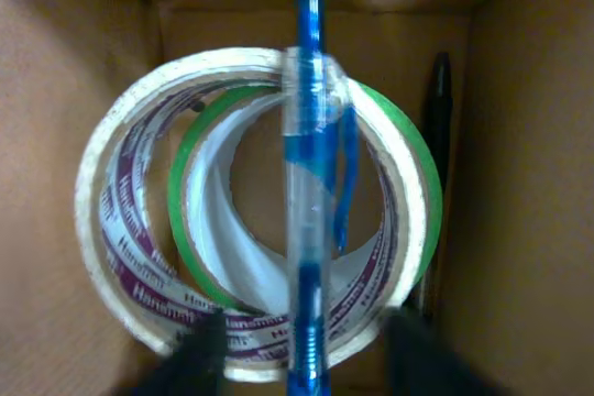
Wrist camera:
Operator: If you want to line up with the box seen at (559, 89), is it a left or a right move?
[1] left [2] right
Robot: [2] right
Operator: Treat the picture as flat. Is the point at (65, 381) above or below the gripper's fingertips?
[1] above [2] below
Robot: [2] below
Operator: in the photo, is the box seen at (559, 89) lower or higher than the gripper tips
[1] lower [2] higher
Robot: [2] higher
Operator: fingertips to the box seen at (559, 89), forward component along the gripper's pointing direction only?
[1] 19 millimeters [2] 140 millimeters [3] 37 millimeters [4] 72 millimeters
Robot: [1] 19 millimeters
